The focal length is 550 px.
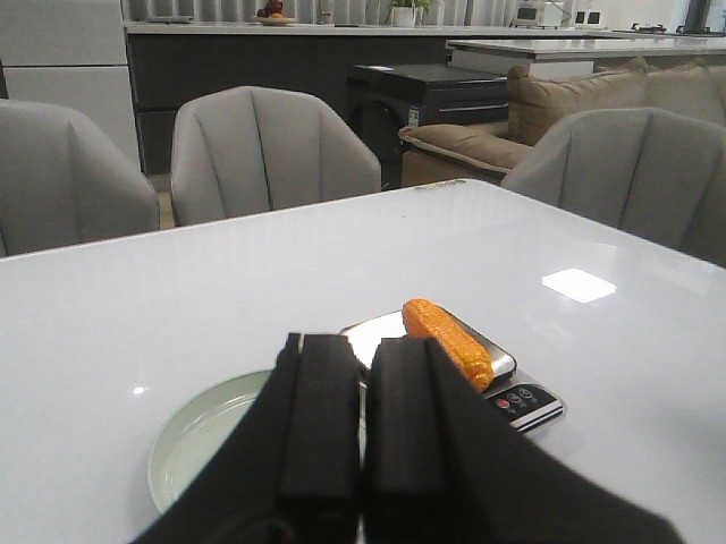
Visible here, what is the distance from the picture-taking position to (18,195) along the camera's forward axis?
1018mm

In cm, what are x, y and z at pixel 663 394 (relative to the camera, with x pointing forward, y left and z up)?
(55.3, -29.5, -14.6)

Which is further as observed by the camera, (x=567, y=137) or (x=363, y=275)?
(x=567, y=137)

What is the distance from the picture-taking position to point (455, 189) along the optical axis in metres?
1.14

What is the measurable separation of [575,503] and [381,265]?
28.98 inches

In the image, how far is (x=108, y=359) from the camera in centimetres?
57.7

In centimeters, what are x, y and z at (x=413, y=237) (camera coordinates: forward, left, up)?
(90.4, -8.1, 1.5)

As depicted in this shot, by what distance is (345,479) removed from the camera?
7.6 centimetres

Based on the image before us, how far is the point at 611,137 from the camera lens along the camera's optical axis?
1.20 m

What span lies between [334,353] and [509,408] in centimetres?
42.6

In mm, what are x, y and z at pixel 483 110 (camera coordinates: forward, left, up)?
(2216, -476, 542)

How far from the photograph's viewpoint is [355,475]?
0.08 m

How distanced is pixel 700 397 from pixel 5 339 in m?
0.72

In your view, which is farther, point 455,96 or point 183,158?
point 455,96

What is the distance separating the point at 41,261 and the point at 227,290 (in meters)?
0.28

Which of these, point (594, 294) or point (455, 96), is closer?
point (594, 294)

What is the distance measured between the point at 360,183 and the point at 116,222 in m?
0.53

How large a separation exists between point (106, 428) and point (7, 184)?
2.375 feet

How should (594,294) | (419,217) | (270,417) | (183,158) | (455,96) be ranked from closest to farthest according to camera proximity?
(270,417), (594,294), (419,217), (183,158), (455,96)

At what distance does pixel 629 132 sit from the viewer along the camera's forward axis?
120.9 centimetres

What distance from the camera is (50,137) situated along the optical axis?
102.7 centimetres

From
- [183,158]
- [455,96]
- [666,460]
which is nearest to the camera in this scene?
[666,460]

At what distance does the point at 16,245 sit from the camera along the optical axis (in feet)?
3.40
